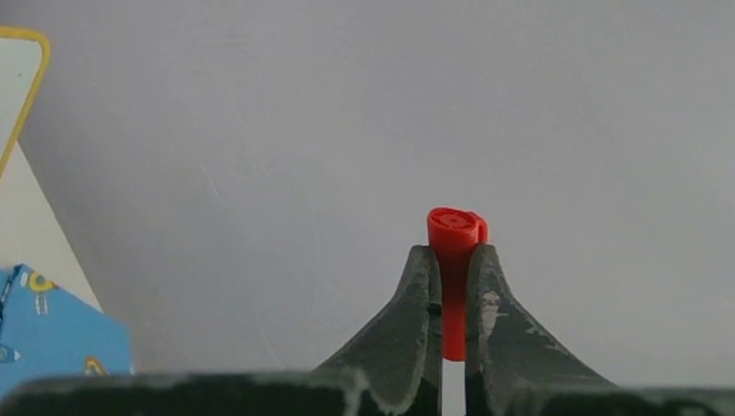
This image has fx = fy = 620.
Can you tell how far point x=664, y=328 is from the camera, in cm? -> 78.1 cm
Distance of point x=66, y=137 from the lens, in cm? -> 89.0 cm
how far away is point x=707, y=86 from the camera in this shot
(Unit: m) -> 0.761 m
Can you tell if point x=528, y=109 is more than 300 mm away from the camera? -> yes
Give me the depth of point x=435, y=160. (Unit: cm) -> 81.9 cm
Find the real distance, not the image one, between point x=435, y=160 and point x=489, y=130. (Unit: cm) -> 8.3 cm
